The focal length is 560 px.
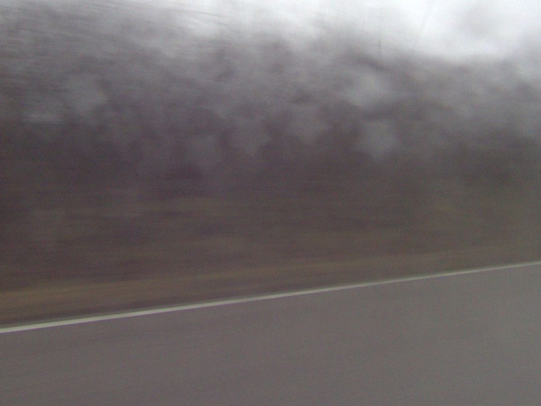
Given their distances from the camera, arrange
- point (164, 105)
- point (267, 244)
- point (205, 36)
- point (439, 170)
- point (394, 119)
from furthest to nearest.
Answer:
point (439, 170)
point (394, 119)
point (205, 36)
point (164, 105)
point (267, 244)

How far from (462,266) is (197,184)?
4.99 metres

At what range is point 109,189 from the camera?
385 inches

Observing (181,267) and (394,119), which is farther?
(394,119)

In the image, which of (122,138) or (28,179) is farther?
(122,138)

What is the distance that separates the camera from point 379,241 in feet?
39.3

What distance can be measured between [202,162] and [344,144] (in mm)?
4034

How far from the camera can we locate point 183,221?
392 inches

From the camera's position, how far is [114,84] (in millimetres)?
10097

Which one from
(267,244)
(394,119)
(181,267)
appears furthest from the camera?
(394,119)

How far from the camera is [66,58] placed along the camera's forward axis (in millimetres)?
10284

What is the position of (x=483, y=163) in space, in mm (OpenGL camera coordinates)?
(6466, 1201, -17906)

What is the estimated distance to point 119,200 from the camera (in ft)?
31.9

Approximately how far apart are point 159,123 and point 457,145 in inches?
372

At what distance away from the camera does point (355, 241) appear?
11535 mm

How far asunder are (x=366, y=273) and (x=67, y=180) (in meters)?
5.30

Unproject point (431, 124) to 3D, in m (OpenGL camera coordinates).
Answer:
(4.32, 2.06, -15.63)

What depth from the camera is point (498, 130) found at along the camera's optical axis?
18103 millimetres

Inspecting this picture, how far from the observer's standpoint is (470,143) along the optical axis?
17015 millimetres

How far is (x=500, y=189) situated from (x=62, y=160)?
1248cm

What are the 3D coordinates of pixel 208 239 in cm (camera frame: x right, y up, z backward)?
(-111, -61, -978)

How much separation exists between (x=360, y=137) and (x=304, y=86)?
5.91 feet

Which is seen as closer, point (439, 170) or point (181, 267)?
point (181, 267)
